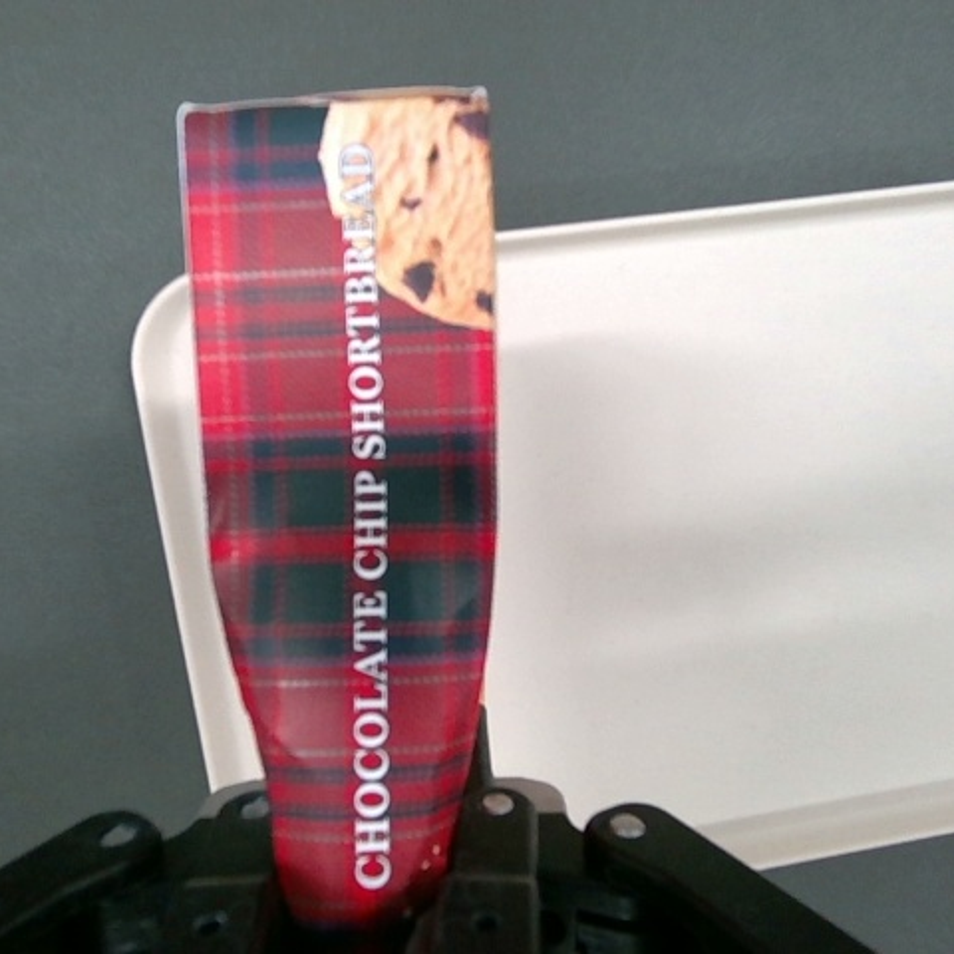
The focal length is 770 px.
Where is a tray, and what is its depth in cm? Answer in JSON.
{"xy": [782, 617], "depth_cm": 31.7}
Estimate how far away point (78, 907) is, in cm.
9.8
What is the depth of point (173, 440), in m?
0.28
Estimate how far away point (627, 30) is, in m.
0.28
